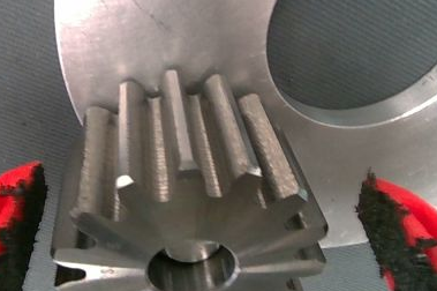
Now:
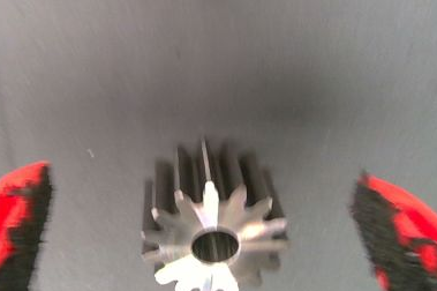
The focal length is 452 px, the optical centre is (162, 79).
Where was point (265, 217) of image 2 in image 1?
moved
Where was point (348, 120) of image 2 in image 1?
out of view
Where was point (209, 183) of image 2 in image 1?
moved
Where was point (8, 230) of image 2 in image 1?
on the gripper
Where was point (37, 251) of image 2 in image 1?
on the gripper
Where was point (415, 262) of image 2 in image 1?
on the gripper
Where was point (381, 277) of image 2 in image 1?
on the gripper
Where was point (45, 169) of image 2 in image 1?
on the gripper
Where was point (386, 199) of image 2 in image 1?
on the gripper
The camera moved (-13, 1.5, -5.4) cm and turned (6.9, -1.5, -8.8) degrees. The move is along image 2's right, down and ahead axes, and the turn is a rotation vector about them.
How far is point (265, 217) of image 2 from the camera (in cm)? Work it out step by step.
Same point in image 1: it moved, so can't triangulate
Depth by eye ≈ 15.0 cm
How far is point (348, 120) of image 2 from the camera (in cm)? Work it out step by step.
Same point in image 1: out of view, so can't triangulate
Depth by eye ≈ 16.9 cm
